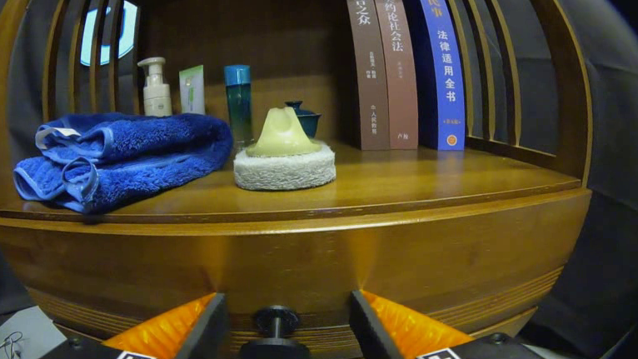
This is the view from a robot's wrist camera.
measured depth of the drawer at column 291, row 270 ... 12.6cm
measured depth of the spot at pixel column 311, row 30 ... 42.7cm
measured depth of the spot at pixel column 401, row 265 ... 13.1cm
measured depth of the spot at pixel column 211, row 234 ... 11.9cm
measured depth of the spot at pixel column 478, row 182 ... 16.9cm
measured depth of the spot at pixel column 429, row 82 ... 30.3cm
